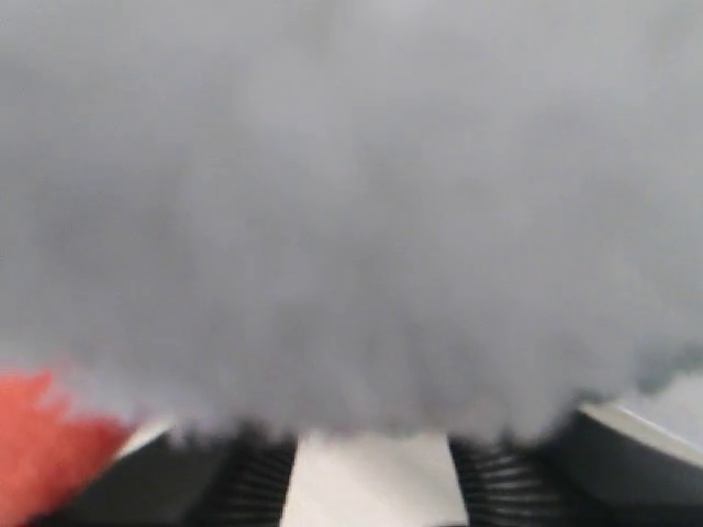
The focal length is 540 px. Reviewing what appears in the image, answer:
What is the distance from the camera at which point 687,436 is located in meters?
0.16

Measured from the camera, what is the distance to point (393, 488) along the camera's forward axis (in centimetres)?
20.4

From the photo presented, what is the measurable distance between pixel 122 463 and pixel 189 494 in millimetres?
14

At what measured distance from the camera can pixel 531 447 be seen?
0.07m

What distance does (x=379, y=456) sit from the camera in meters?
0.21

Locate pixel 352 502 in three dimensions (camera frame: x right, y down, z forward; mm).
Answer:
(1, 102, 212)

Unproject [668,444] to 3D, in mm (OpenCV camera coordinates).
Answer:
(96, 61, 164)

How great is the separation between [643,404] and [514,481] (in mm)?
121

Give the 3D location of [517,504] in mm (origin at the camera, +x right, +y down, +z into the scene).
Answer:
(21, 33, 68)

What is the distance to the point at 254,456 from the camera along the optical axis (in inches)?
2.92

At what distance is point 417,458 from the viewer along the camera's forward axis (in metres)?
0.20

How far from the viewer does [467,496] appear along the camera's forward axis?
97 mm

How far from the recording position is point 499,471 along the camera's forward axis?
77mm

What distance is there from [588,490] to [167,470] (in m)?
0.05

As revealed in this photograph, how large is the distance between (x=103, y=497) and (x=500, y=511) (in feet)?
0.17

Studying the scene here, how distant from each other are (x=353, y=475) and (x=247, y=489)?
0.16 m

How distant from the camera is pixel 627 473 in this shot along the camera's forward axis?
60 mm

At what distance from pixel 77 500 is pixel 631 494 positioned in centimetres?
5.7
